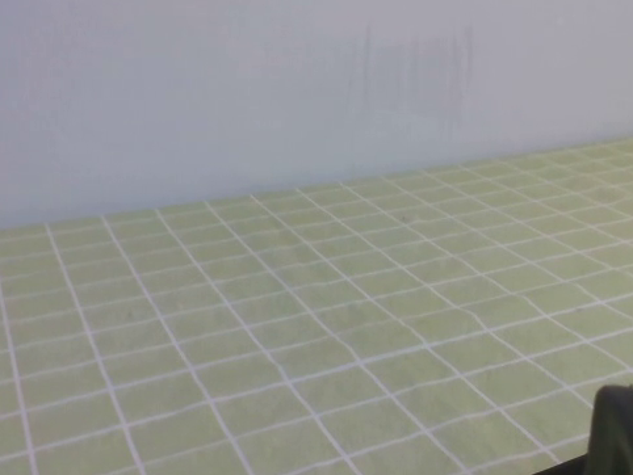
Along the viewing direction, how far away is the spot at pixel [315, 227]? Reply in plain English.
It's roughly 0.713 metres from the lens.
Depth of the spot at pixel [234, 273] from the viewer? Reply in plain English.
Its depth is about 0.628 metres.
Give me the range from the camera to the spot at pixel [242, 163]. Reply in plain English.
Close to 0.795 metres.
depth from camera for the spot at pixel [66, 358]
Reply in plain English.
0.515 metres or so.
Say the depth of the spot at pixel [439, 169]. Reply in plain English.
Depth: 0.848 metres.
Depth reading at the spot at pixel [155, 234]? Reply in plain English.
That's 0.714 metres.
Measure the spot at pixel [155, 234] to the spot at pixel [315, 227], straight line. Reply in plain English.
Roughly 0.142 metres.
How far from the camera would you say the spot at pixel [83, 7] is? Reply in plain English.
Depth: 0.684 metres.
